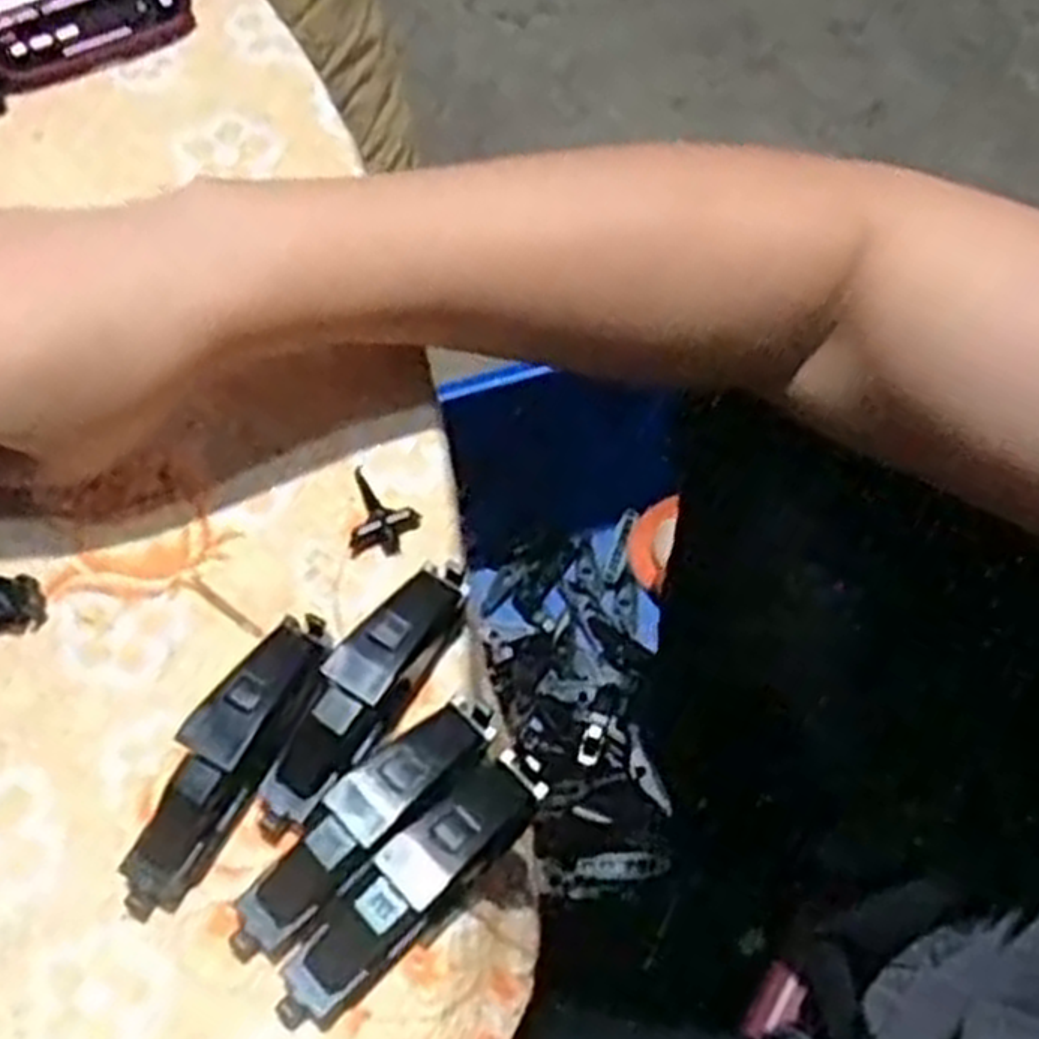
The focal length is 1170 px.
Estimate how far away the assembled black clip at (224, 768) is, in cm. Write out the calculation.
Endpoints: (306, 619), (130, 911)
Physical span ≈ 8.8 cm
Apparent span = √((306 − 130)² + (911 − 619)²) = 341 px
Depth = focal length × physical span ÷ apparent span = 1170 × 8.8 ÷ 341 = 30.2 cm
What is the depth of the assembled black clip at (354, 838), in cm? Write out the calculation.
Endpoints: (473, 709), (235, 951)
Physical span ≈ 8.6 cm
Apparent span = √((473 − 235)² + (951 − 709)²) = 339 px
Depth = focal length × physical span ÷ apparent span = 1170 × 8.6 ÷ 339 = 29.7 cm
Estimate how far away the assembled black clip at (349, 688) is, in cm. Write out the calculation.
Endpoints: (444, 570), (266, 831)
Physical span ≈ 8.4 cm
Apparent span = √((444 − 266)² + (831 − 570)²) = 316 px
Depth = focal length × physical span ÷ apparent span = 1170 × 8.4 ÷ 316 = 31.1 cm
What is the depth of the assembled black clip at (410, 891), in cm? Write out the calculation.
Endpoints: (281, 1015), (531, 780)
Physical span ≈ 8.5 cm
Apparent span = √((531 − 281)² + (1015 − 780)²) = 343 px
Depth = focal length × physical span ÷ apparent span = 1170 × 8.5 ÷ 343 = 29.0 cm
